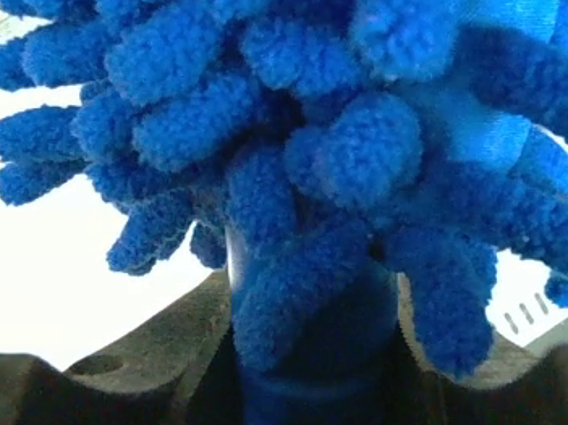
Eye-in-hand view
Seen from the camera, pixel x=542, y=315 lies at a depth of 15.2 in.
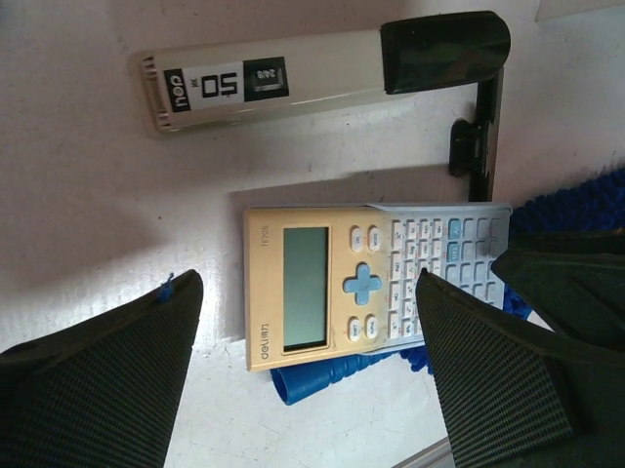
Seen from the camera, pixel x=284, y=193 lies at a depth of 7.5 in.
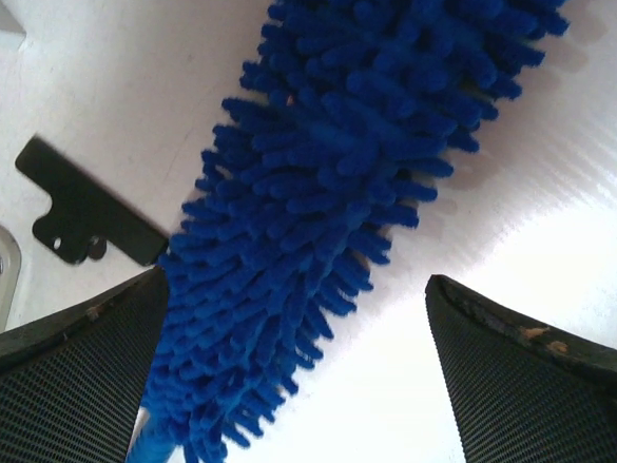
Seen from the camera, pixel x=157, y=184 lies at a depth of 8.6 in.
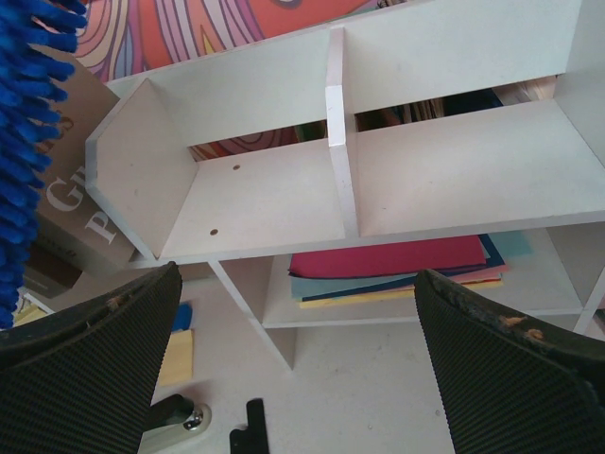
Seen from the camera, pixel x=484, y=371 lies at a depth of 3.7 in.
